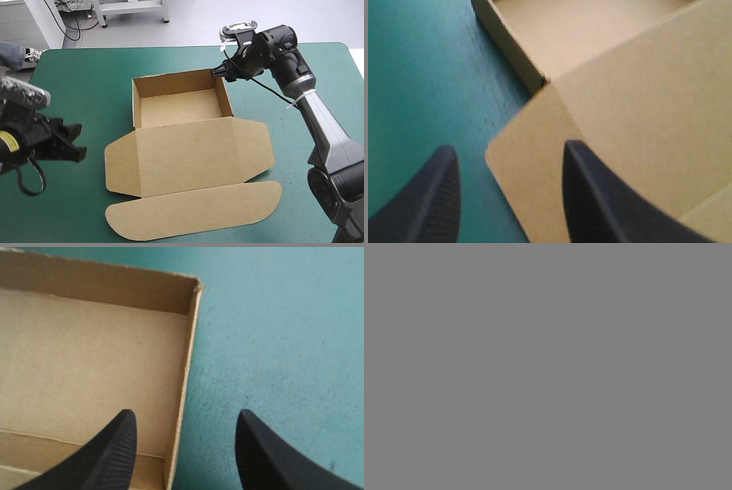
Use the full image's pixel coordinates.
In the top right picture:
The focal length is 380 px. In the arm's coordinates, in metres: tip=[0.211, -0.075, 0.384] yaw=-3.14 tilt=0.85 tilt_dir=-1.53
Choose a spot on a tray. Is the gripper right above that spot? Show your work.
Tray: pixel (595, 5)
Spot straight below the gripper: (527, 241)
Error right in the picture: about 0.109 m
Error up in the picture: about 0.298 m
Picture right, in the arm's axes = (cos(yaw), sin(yaw)) = (cos(-3.14), sin(-3.14)) = (-1.000, -0.002)
Picture up, in the arm's axes = (-sin(yaw), cos(yaw)) = (0.002, -1.000)
Move = error right * picture right + error up * picture up = 0.109 * (-1.000, -0.002) + 0.298 * (0.002, -1.000) = (-0.108, -0.298) m
Target = tip + move = (0.211, -0.075) + (-0.108, -0.298) = (0.103, -0.373) m
Distance to move = sqrt((-0.108)^2 + (-0.298)^2) = 0.317 m
Lined up (within 0.02 m)? 0.317 >= 0.02, so no
